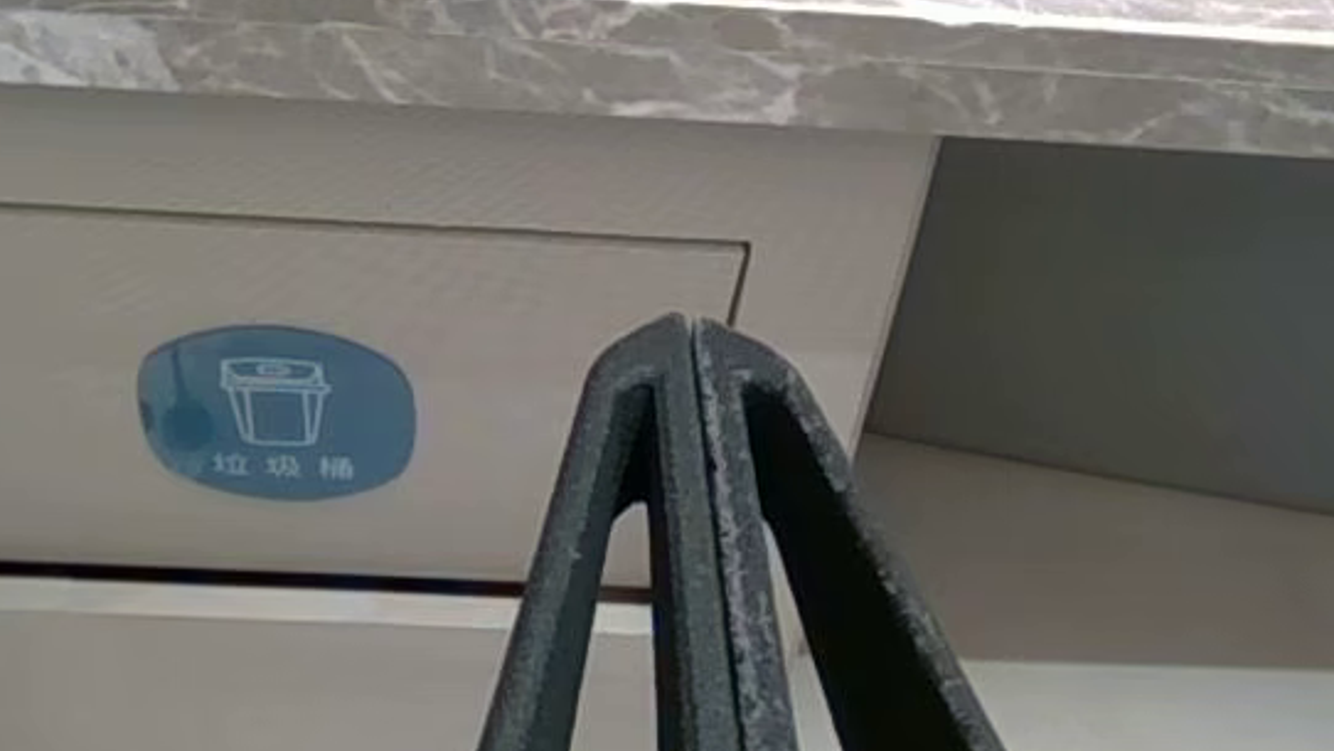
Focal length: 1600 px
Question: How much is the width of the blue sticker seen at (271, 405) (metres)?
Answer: Something like 0.10 metres.

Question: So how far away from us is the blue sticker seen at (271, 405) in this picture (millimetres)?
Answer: Its depth is about 593 millimetres.

